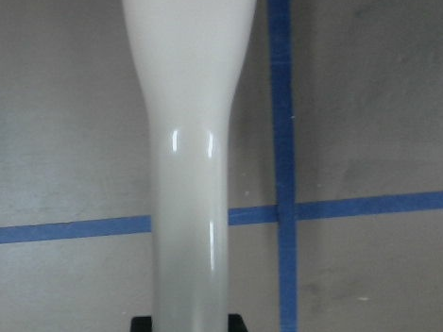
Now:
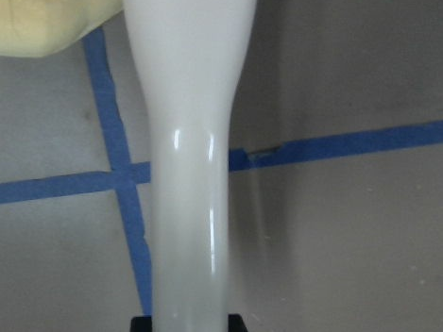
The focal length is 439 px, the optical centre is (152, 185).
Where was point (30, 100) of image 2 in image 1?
out of view
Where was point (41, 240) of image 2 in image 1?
out of view
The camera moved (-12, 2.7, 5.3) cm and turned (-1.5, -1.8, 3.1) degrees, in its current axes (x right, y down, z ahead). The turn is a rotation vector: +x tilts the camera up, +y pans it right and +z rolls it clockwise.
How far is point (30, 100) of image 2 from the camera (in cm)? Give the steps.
In image 1: out of view, so can't triangulate
Depth by eye ~ 18.5 cm
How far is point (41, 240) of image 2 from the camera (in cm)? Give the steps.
In image 1: out of view, so can't triangulate
Depth by eye ~ 21.1 cm
